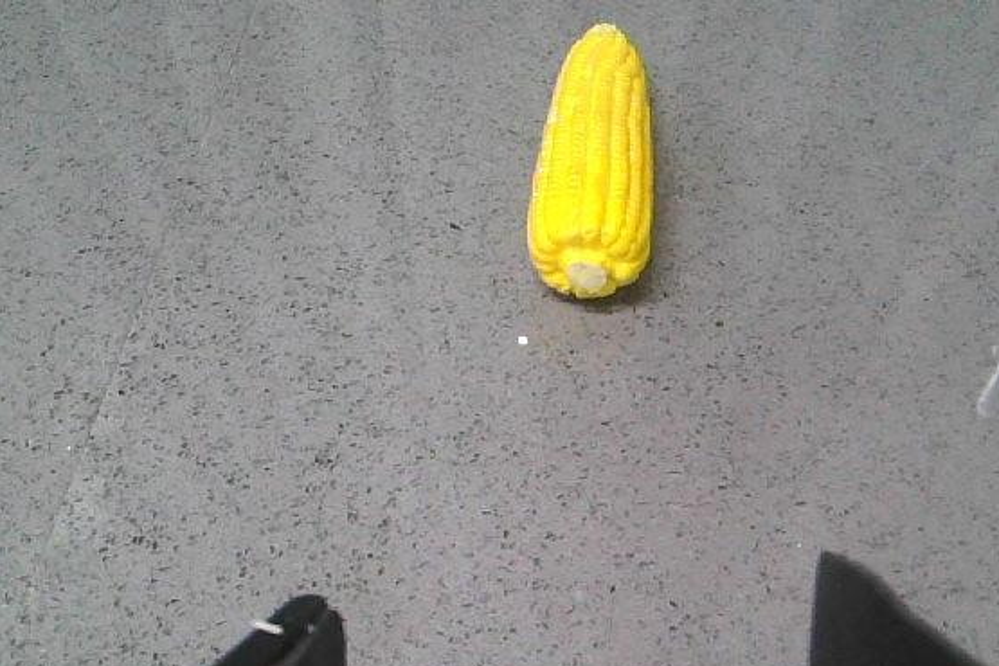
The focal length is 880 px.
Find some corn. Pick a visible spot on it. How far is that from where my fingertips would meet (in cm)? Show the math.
Where the fingertips would meet: pixel (589, 654), depth ≈ 11.7 cm
Corn: pixel (591, 215), depth ≈ 34.4 cm
Forward = object depth - fingertip depth = 34.4 - 11.7 = 22.7 cm
Right of the fingertips ≈ 0.7 cm
Down from the fingertips ≈ -10.8 cm
Total distance = √(forward² + right² + down²) = √(22.7² + 0.7² + (-10.8)²) = 25.1 cm
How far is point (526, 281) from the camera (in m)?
0.382
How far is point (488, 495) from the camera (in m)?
0.316
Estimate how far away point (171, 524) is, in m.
0.304
